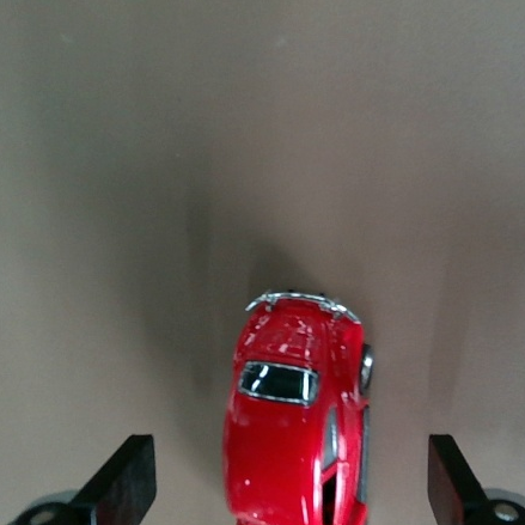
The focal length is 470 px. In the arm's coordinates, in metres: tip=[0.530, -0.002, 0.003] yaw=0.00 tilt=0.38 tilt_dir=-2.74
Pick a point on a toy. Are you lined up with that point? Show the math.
Toy: pixel (294, 437)
Going straight down, the gripper lands at: (292, 443)
Error right in the picture: about 0.012 m
Error up in the picture: about 0.021 m
Picture right, in the arm's axes = (cos(yaw), sin(yaw)) = (cos(0.00), sin(0.00)) = (1.000, 0.000)
Picture up, in the arm's axes = (-sin(yaw), cos(yaw)) = (0.000, 1.000)
Move = error right * picture right + error up * picture up = 0.012 * (1.000, 0.000) + 0.021 * (0.000, 1.000) = (0.012, 0.021) m
New position = tip + move = (0.530, -0.002) + (0.012, 0.021) = (0.542, 0.019) m
Length of the move = sqrt(0.012^2 + 0.021^2) = 0.024 m
Lined up (within 0.02 m)? 0.024 >= 0.02, so no
